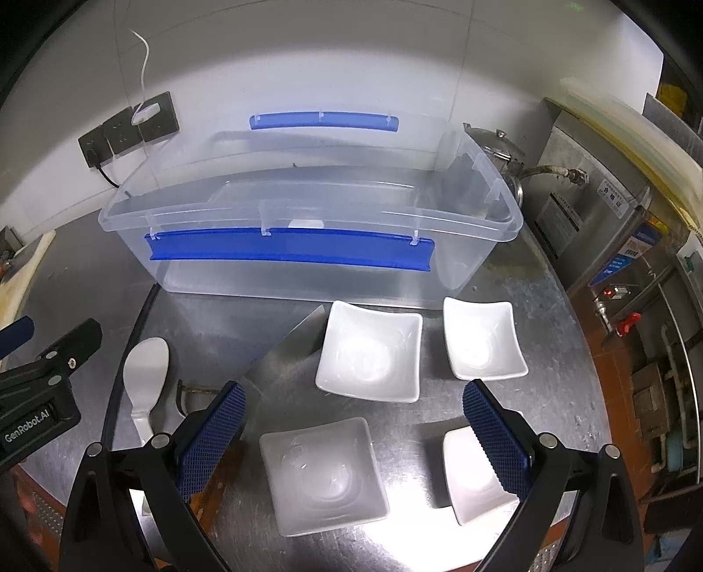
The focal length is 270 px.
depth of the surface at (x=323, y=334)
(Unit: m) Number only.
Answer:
0.283
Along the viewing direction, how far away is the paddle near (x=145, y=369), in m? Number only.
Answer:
0.255
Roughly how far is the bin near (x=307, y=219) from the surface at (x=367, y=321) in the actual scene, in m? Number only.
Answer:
0.132
